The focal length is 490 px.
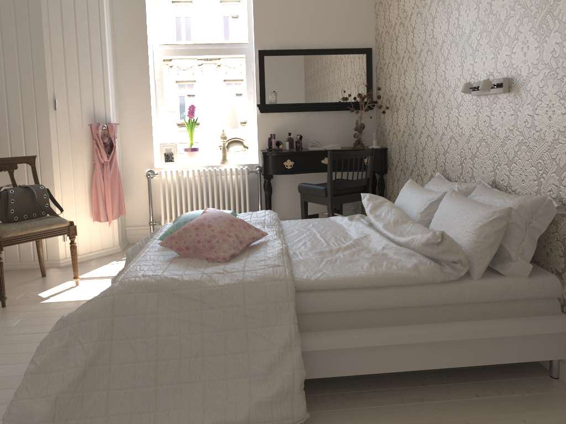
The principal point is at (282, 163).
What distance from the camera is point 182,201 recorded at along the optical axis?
178 inches

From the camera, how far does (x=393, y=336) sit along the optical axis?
6.04ft

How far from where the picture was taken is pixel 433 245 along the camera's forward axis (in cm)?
198

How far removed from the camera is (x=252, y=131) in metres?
4.75

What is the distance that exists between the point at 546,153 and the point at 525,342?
78cm

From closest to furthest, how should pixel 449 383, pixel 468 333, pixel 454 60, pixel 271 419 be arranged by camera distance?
pixel 271 419 < pixel 468 333 < pixel 449 383 < pixel 454 60

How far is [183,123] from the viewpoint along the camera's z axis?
470 cm

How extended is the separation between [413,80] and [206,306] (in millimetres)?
2458

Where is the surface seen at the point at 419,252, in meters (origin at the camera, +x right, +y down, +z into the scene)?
(0.57, 0.37, 2.04)

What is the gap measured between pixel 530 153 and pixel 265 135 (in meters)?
2.68

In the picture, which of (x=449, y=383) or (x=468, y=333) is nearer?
(x=468, y=333)

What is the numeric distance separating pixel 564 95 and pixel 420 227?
2.76 feet

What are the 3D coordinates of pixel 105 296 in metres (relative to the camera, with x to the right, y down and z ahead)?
(-0.66, 0.50, 1.82)

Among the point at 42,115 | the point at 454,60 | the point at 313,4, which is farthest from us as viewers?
the point at 313,4

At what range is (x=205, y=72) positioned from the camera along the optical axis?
468cm

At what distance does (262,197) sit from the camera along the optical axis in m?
4.57

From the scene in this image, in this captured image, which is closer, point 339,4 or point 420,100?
point 420,100

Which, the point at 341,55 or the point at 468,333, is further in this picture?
the point at 341,55

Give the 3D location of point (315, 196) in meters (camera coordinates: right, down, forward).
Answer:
(0.25, 0.26, 3.73)

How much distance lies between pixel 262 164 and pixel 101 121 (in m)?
1.41

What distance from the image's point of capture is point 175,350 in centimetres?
175

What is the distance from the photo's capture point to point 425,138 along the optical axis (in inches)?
134

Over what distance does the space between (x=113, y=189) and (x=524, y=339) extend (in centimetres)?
328
